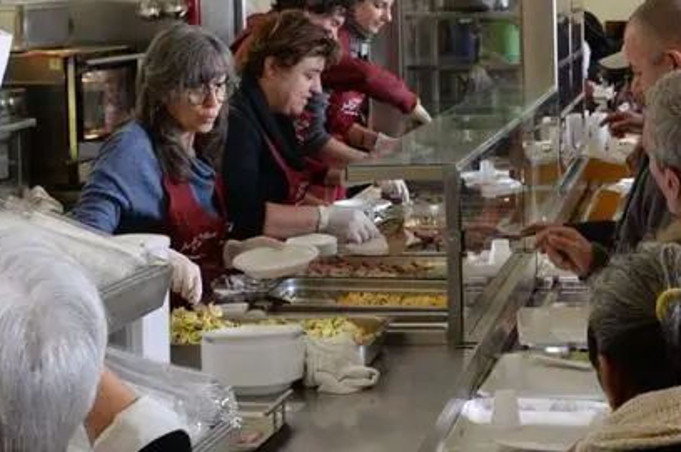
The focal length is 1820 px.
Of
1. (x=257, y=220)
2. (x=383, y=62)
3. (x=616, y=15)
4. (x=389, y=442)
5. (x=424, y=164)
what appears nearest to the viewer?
(x=389, y=442)

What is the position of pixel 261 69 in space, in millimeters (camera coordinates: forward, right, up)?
(5508, -240, 475)

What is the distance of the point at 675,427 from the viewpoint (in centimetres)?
217

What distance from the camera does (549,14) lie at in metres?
11.1

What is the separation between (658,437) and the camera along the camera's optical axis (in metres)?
2.17

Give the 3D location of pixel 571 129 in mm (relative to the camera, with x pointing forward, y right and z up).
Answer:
(8028, 1025, 429)

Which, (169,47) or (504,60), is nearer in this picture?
(169,47)

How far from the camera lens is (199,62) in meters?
4.51

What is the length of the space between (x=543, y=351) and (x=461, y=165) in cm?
60

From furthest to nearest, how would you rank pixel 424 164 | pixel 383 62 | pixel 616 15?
pixel 616 15 > pixel 383 62 > pixel 424 164

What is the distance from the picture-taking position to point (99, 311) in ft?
6.50

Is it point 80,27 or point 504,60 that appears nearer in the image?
point 80,27

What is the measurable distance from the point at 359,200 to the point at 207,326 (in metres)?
1.56

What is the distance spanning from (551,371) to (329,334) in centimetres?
65

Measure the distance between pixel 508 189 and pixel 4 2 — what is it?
11.2ft

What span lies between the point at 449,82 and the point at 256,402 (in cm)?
796

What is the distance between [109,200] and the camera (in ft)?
14.5

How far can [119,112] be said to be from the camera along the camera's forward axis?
7981mm

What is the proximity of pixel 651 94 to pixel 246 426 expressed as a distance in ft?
3.20

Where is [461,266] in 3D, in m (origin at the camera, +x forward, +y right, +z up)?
(4.08, 0.27, -0.09)

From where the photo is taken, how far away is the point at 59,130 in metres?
7.46

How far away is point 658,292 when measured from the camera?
2.27 meters
